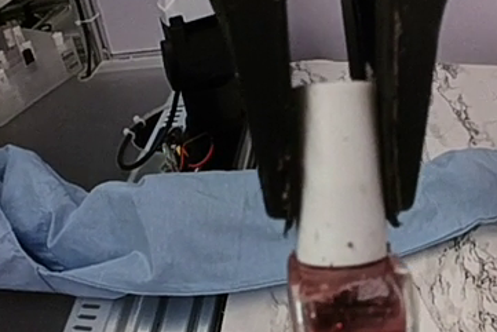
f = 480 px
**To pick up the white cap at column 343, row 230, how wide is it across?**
around 1.3 cm

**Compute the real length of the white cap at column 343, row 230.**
around 3.0 cm

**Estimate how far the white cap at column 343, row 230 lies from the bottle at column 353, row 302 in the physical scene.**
around 1.2 cm

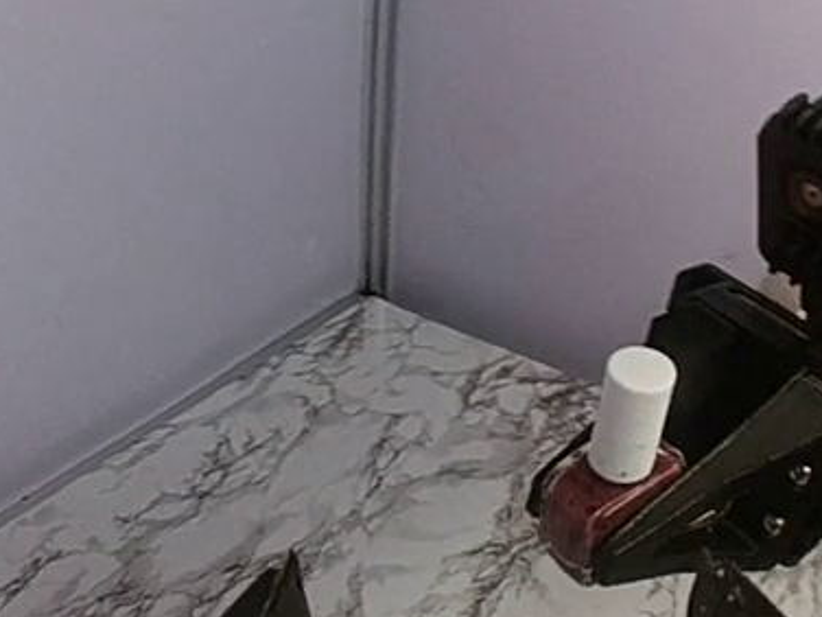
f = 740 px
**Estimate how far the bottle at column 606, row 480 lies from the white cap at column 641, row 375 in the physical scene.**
around 3.3 cm

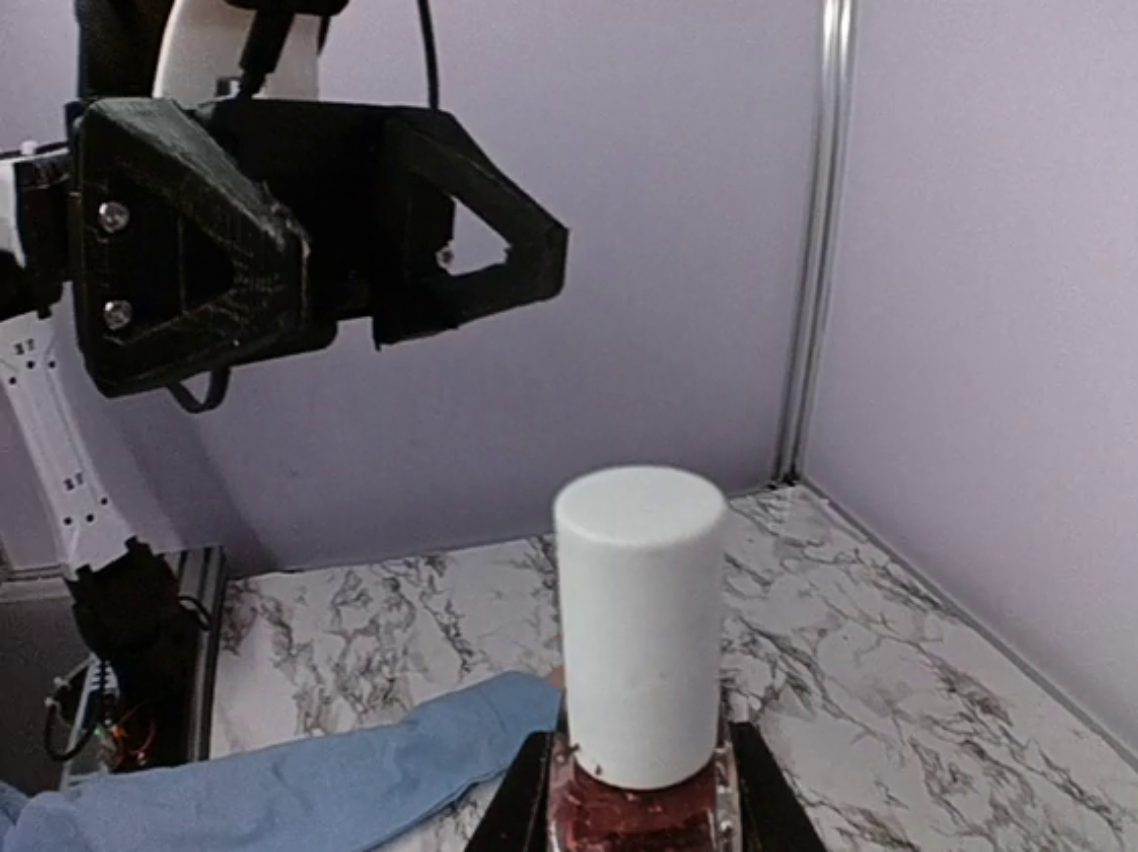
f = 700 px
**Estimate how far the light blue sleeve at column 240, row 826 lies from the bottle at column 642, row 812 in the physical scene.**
around 43.8 cm

